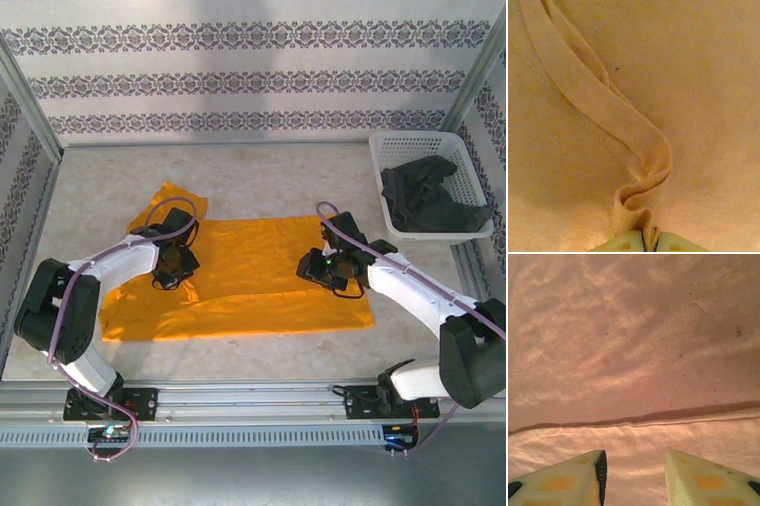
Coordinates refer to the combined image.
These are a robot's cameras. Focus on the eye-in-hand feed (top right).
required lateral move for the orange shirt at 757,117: Right.
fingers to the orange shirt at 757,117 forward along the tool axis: 0.04 m.
